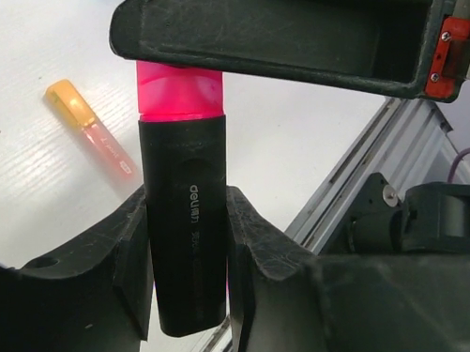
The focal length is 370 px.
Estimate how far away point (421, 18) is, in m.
0.088
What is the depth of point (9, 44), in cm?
30.3
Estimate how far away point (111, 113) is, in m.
0.333
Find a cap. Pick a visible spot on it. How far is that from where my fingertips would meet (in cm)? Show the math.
Where the fingertips would meet: pixel (191, 191), depth ≈ 14.9 cm
Cap: pixel (63, 95), depth ≈ 29.9 cm
Forward = object depth - fingertip depth = 29.9 - 14.9 = 15.0 cm
Right of the fingertips ≈ -11.1 cm
Down from the fingertips ≈ -6.2 cm
Distance = sqrt(forward^2 + right^2 + down^2) = sqrt(15.0^2 + (-11.1)^2 + (-6.2)^2) = 19.7 cm
